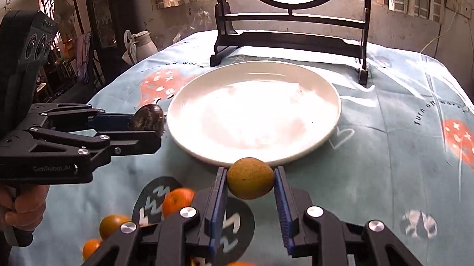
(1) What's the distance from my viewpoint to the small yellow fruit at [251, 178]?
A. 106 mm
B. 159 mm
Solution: A. 106 mm
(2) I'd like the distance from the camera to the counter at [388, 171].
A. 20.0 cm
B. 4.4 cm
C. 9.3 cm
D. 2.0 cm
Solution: A. 20.0 cm
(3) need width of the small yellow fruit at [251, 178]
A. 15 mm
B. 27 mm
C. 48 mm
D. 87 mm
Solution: B. 27 mm
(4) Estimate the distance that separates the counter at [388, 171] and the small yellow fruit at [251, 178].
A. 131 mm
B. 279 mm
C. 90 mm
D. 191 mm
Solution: D. 191 mm
